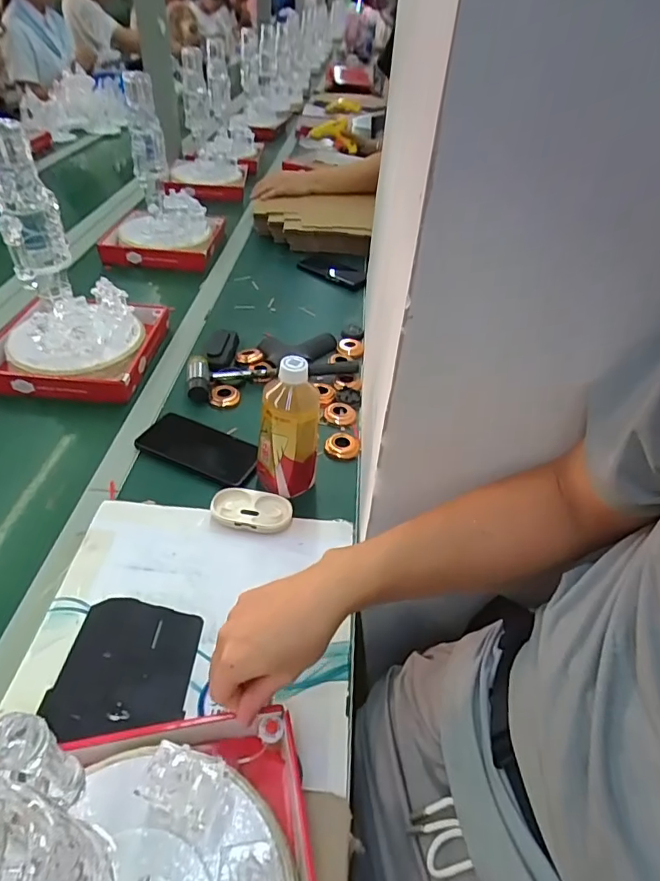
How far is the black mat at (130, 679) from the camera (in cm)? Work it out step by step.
Opposite edges: (45, 694), (187, 693)
True size parallel to the image plane ≈ 13.5 cm
Size in pixels = √((187 - 45)² + (694 - 693)²) = 142 px
Focal length ≈ 510 px
Depth = focal length · true size / size in pixels = 510 · 13.5 / 142 = 48.5 cm
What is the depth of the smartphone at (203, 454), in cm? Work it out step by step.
Opposite edges: (146, 429), (252, 474)
True size parallel to the image plane ≈ 15.7 cm
Size in pixels = √((252 - 146)² + (474 - 429)²) = 115 px
Depth = focal length · true size / size in pixels = 510 · 15.7 / 115 = 69.6 cm
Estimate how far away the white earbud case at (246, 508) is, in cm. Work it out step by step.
Opposite edges: (210, 504), (292, 518)
True size parallel to the image plane ≈ 10.0 cm
Size in pixels = √((292 - 210)² + (518 - 504)²) = 83 px
Depth = focal length · true size / size in pixels = 510 · 10.0 / 83 = 61.4 cm
